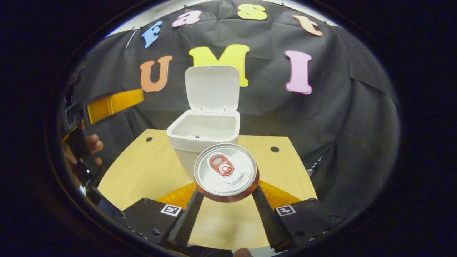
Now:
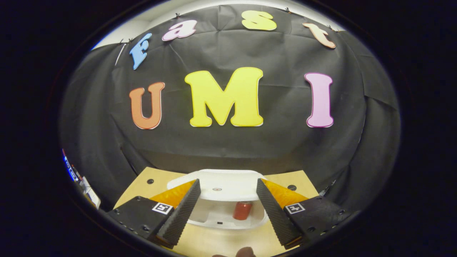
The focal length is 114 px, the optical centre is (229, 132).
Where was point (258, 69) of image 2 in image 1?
[245, 46]
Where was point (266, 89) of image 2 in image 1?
[252, 60]
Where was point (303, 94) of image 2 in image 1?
[283, 65]
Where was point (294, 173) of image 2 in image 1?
[279, 139]
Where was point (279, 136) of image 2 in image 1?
[261, 96]
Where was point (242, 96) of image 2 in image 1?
[232, 64]
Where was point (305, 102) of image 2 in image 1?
[285, 71]
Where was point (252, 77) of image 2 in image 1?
[240, 51]
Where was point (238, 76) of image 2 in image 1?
[230, 50]
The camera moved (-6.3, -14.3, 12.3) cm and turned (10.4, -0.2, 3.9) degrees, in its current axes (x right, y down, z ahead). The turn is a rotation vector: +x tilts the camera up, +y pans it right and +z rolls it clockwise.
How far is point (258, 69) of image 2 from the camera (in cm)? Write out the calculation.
Same point in image 1: (245, 46)
Lens distortion: too large to triangulate
Depth by eye ≈ 40.8 cm
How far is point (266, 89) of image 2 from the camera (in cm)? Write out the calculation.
Same point in image 1: (252, 60)
Lens distortion: too large to triangulate
Depth by eye ≈ 43.2 cm
